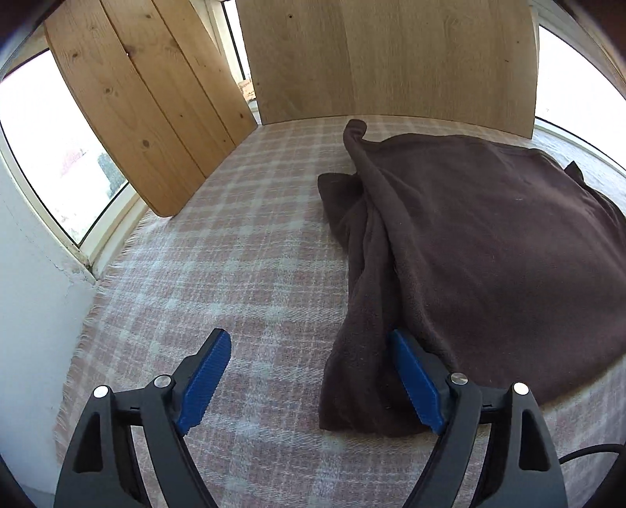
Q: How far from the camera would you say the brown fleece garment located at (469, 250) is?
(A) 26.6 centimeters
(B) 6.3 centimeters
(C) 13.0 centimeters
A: (C) 13.0 centimeters
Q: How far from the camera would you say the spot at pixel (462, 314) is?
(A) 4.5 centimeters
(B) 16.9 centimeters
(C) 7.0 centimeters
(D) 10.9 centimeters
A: (D) 10.9 centimeters
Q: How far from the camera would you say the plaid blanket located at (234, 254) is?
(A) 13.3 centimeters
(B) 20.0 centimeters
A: (B) 20.0 centimeters
